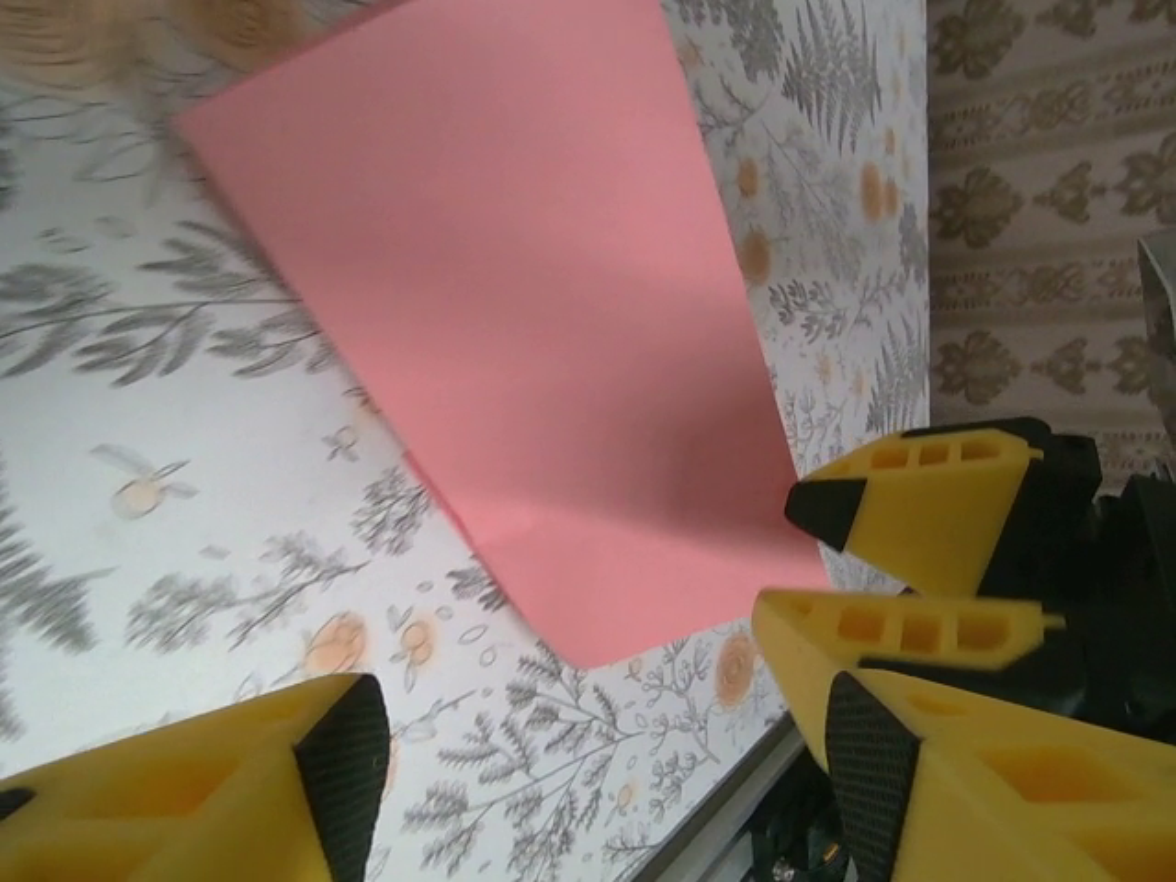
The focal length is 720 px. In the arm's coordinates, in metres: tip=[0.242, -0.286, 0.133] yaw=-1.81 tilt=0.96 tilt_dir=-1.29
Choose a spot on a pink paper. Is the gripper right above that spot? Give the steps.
Pink paper: at (474, 182)
Going straight down, the gripper lands at: (215, 581)
Offset right in the picture ~ 0.035 m
Offset up in the picture ~ 0.091 m
Picture right, in the arm's axes = (cos(yaw), sin(yaw)) = (cos(-1.81), sin(-1.81)) = (-0.237, -0.972)
Picture up, in the arm's axes = (-sin(yaw), cos(yaw)) = (0.972, -0.237)
Move = offset right * picture right + offset up * picture up = 0.035 * (-0.237, -0.972) + 0.091 * (0.972, -0.237) = (0.080, -0.056) m
Target = tip + move = (0.242, -0.286) + (0.080, -0.056) = (0.322, -0.342) m
Length of the move = sqrt(0.080**2 + (-0.056)**2) = 0.098 m
Lined up (within 0.02 m)? 0.098 >= 0.02, so no
